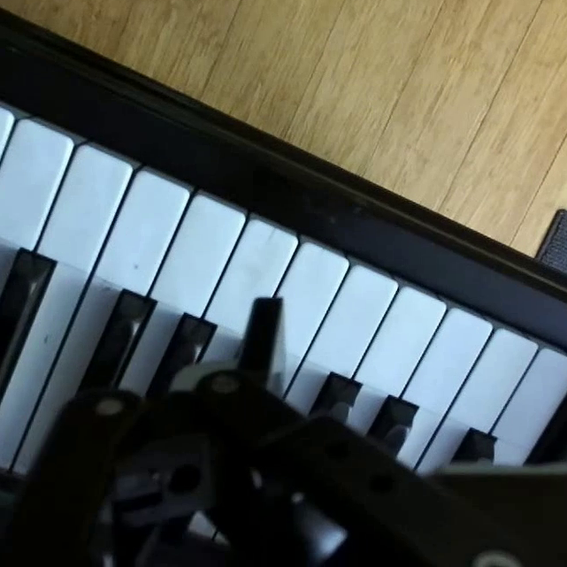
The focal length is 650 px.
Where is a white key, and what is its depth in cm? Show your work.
Position in the image: (253, 270)
Edge pixels: (209, 360), (276, 227)
Size in the image = √((276 − 209)² + (360 − 227)²) = 149 px
Actual size ≈ 6.4 cm
Distance from the camera = focal length × actual size / size in the image = 650 × 6.4 / 149 = 27.9 cm
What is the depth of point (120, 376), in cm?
27.1
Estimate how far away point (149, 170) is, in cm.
25.9
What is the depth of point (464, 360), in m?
0.285
